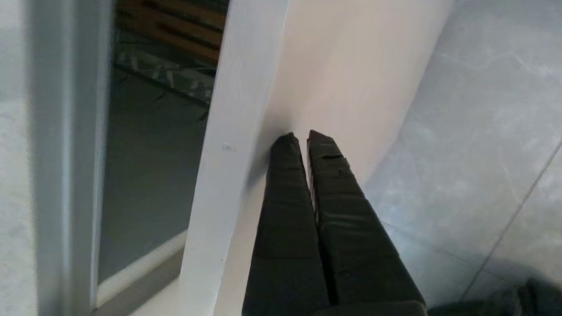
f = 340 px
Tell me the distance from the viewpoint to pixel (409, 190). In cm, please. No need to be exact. around 86 centimetres
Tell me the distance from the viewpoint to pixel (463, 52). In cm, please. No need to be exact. around 73 centimetres
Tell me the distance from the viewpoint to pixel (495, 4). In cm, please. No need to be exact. around 68 centimetres
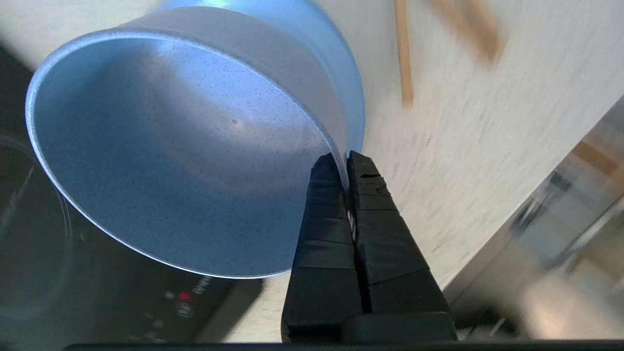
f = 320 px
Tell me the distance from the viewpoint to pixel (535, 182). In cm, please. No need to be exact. around 18 centimetres
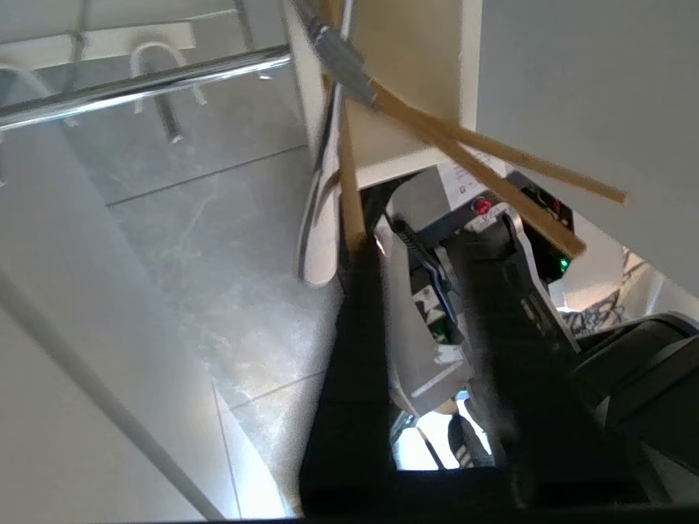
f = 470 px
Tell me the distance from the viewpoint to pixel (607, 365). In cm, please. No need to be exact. around 52 centimetres
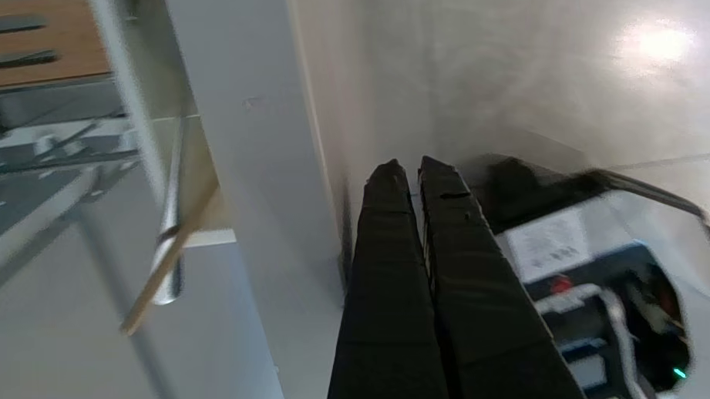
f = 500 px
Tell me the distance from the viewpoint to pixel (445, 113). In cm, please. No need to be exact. around 89 centimetres
